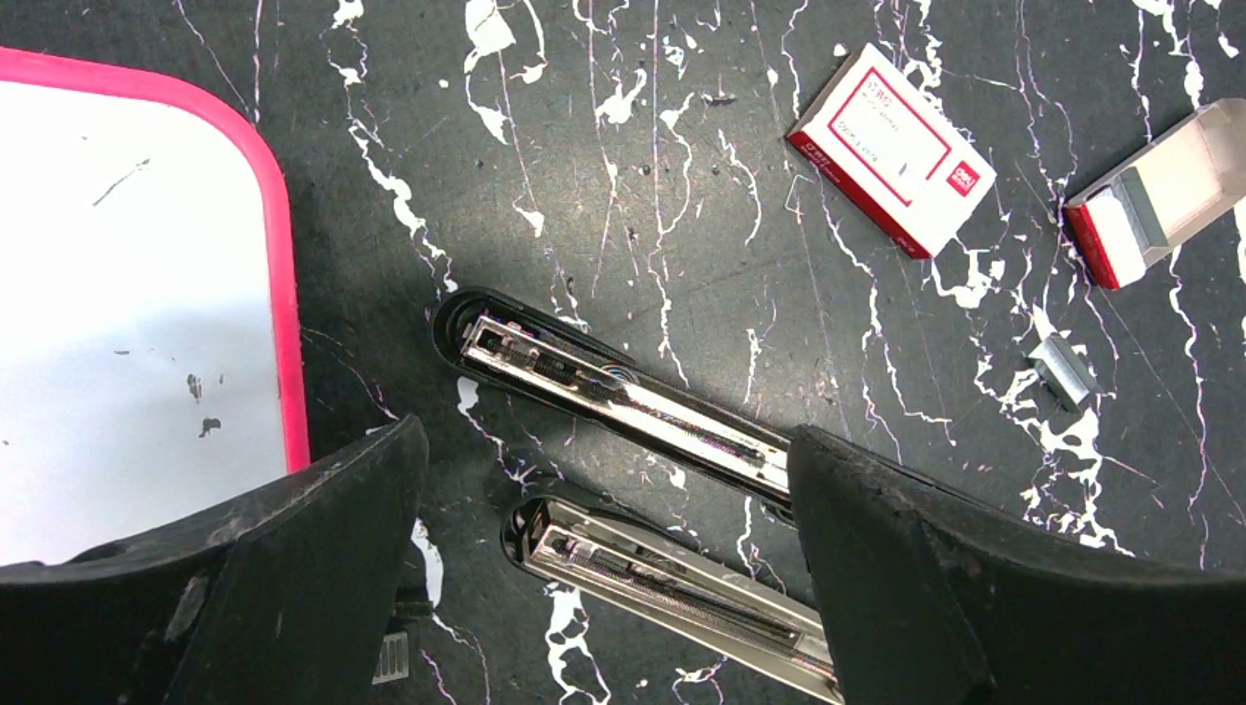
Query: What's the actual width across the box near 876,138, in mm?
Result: It measures about 42 millimeters.
